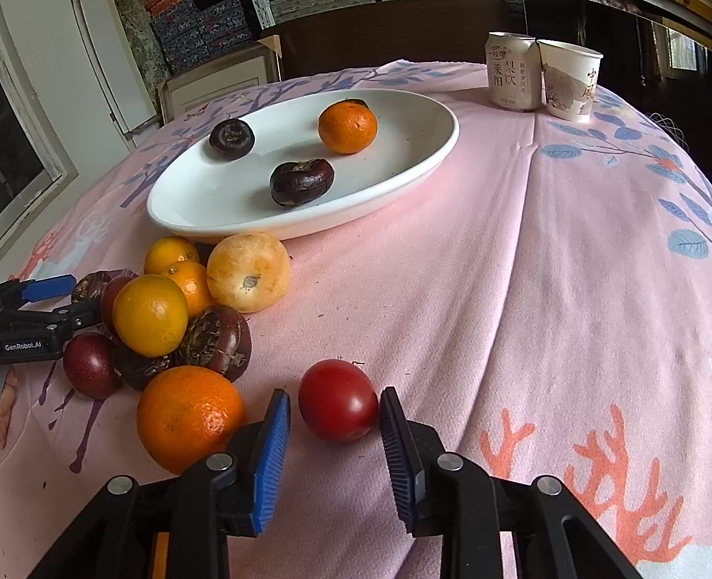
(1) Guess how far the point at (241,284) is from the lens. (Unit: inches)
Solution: That's 6.0 in.
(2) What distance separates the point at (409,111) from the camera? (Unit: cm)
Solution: Somewhere near 28.2 cm.
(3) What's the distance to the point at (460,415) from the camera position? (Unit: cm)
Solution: It's about 11.6 cm away.
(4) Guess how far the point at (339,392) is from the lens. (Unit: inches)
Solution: 4.2 in, roughly.
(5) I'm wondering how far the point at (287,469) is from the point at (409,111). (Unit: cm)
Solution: I'd say 29.8 cm.
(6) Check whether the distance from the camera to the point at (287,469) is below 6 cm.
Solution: Nope.
